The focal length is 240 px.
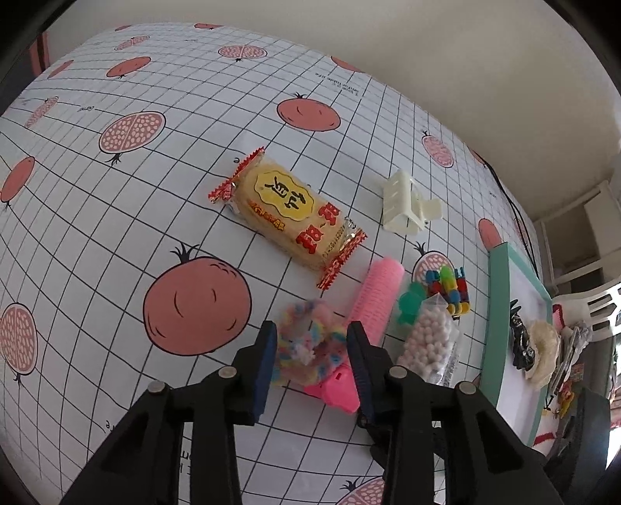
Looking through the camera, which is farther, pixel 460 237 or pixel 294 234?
pixel 460 237

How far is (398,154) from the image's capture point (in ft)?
0.794

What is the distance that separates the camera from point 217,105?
184mm

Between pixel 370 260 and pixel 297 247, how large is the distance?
0.067 meters

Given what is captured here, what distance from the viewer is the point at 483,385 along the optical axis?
181mm

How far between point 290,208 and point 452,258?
0.183 meters

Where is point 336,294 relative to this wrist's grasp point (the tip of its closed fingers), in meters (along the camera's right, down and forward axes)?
(0.019, -0.016, 0.035)

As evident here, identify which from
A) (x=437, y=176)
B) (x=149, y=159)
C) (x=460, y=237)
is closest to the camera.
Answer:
(x=149, y=159)

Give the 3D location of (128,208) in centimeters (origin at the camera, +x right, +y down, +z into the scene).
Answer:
(-13.2, -4.3, 13.3)

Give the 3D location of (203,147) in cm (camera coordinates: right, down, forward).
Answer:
(-8.8, -10.0, 16.6)

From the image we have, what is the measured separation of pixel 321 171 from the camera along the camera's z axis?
19.5cm

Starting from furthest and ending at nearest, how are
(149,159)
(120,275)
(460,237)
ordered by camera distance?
(460,237), (149,159), (120,275)

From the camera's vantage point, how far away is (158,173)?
0.148 metres

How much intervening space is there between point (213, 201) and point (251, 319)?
0.080m

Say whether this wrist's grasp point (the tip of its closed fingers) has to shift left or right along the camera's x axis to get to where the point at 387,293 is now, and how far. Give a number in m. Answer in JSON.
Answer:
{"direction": "right", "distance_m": 0.052}

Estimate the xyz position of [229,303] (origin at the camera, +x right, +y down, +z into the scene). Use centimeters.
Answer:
(-4.9, 2.3, 14.1)

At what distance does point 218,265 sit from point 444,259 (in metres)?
0.209

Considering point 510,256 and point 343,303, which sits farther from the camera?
point 510,256

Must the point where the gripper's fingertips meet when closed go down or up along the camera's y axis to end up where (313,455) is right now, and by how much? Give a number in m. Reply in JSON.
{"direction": "down", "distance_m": 0.093}

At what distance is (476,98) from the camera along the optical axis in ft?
0.980

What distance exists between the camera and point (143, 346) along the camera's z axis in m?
0.115

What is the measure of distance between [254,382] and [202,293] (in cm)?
8.3

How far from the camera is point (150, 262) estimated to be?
0.429 feet

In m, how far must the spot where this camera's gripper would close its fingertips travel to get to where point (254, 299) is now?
0.041

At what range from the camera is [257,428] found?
0.122 meters

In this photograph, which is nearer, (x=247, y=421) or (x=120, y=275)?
(x=247, y=421)

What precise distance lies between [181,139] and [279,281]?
150 millimetres
